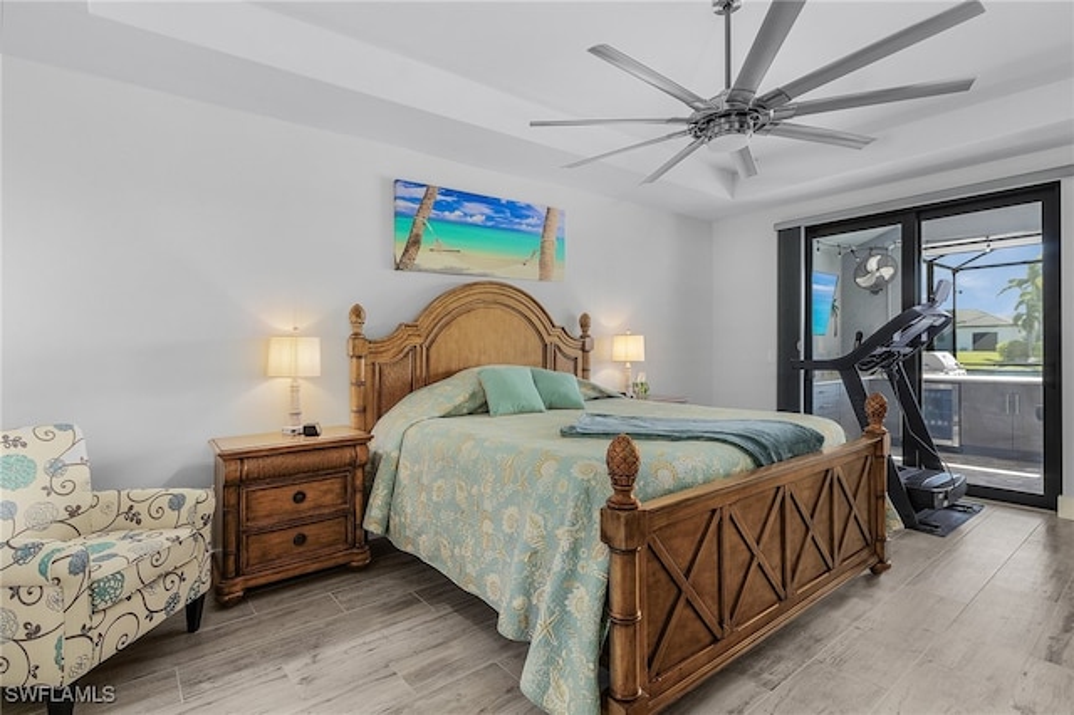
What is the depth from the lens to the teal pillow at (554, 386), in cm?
385.5
